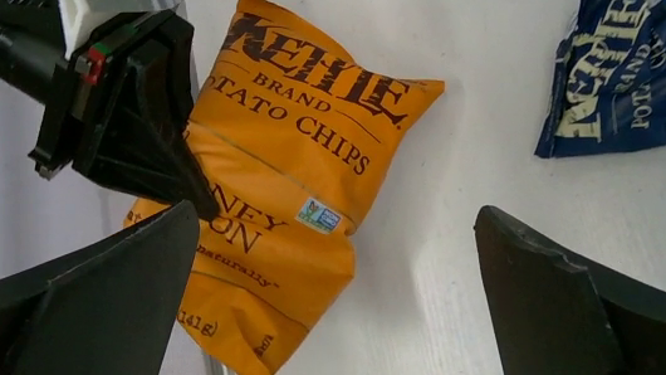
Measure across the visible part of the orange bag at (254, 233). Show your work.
Physical span ≈ 21.1 cm
Endpoints: (202, 346), (341, 46)
Apparent span = √((341 - 202)² + (346 - 46)²) = 331 px
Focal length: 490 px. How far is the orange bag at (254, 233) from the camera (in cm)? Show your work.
Distance from the camera = focal length × physical span / apparent span = 490 × 21.1 / 331 = 31.2 cm
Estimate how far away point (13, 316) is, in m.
0.070
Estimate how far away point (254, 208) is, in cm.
30.3
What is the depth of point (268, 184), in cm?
30.0
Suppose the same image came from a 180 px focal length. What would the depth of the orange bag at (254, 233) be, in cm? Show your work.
Distance from the camera = focal length × physical span / apparent span = 180 × 21.1 / 331 = 11.5 cm
